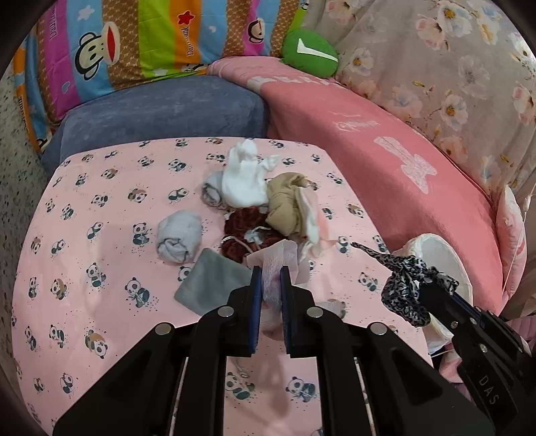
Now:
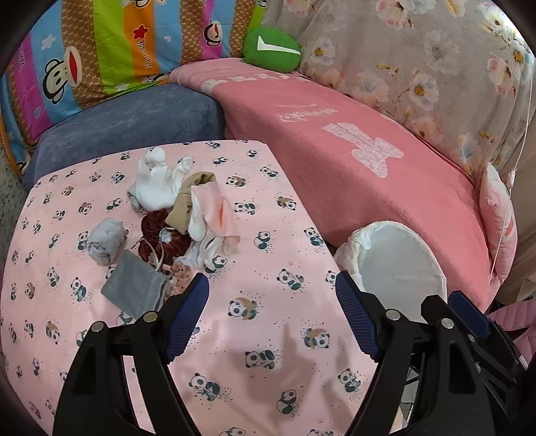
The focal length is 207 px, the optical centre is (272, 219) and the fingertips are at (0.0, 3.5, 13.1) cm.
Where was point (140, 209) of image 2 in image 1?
[218, 203]
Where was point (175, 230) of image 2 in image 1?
[274, 230]
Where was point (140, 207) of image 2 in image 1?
[220, 202]
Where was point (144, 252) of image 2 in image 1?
[236, 252]
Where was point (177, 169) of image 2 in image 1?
[261, 166]
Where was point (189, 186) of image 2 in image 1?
[286, 186]
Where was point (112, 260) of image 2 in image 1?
[188, 260]
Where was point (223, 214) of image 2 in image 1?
[320, 218]
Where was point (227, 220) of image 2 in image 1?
[327, 224]
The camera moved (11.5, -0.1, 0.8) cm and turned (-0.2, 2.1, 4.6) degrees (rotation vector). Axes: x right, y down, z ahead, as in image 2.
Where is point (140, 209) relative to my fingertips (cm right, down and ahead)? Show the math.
Match in image 1: (218, 203)
Lens distortion: too large to triangulate
Depth by eye ≈ 27.0 cm
Right of the camera ≈ -20.3 cm
Down from the camera ≈ -1.6 cm
Offset = (right, down, depth) − fingertips = (-20.3, -1.6, 27.0) − (0.0, 3.5, 13.1) = (-20.3, -5.1, 13.9) cm
Between the fingers? no
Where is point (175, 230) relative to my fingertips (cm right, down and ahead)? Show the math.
Match in image 1: (274, 230)
Lens distortion: too large to triangulate
Depth by eye ≈ 24.5 cm
Right of the camera ≈ -12.5 cm
Down from the camera ≈ 1.4 cm
Offset = (right, down, depth) − fingertips = (-12.5, 1.4, 24.5) − (0.0, 3.5, 13.1) = (-12.5, -2.1, 11.4) cm
Between the fingers? no
